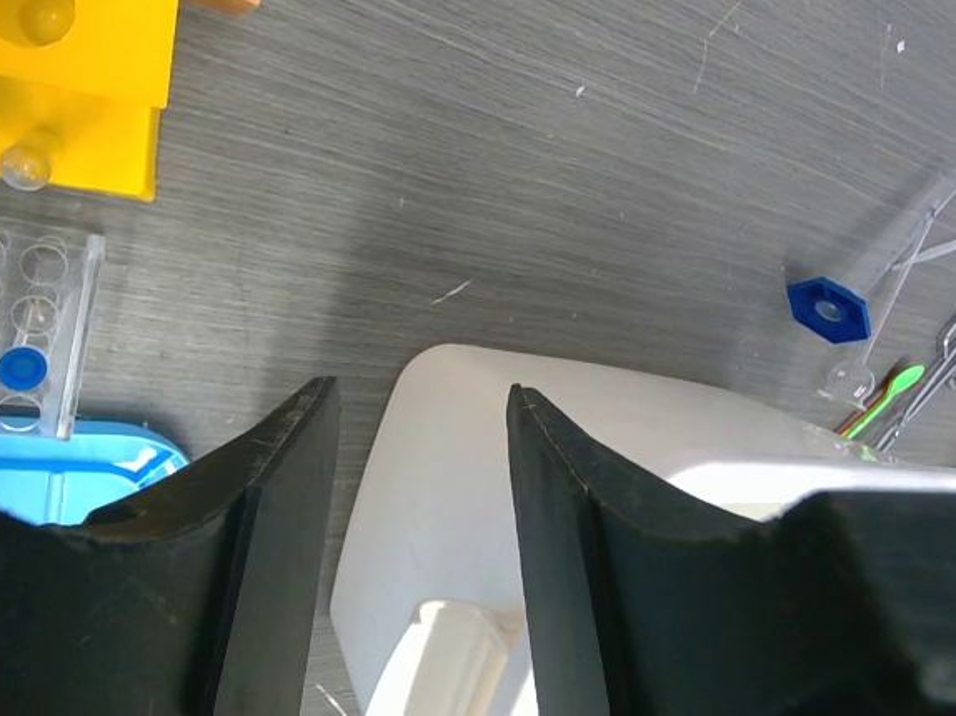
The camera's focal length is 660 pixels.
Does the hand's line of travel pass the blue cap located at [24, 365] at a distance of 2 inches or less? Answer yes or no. No
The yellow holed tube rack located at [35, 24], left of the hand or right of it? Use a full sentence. Measured against the claw, the yellow holed tube rack located at [35, 24] lies left.
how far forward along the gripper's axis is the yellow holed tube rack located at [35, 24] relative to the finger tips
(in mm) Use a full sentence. Ignoring sideways offset, the yellow holed tube rack located at [35, 24] is ahead of the fingertips along the gripper's pointing direction by 78 millimetres.
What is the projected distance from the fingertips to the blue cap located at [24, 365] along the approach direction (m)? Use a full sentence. The forward offset of the blue cap located at [24, 365] from the gripper's fingertips along the gripper's axis is 0.028 metres.
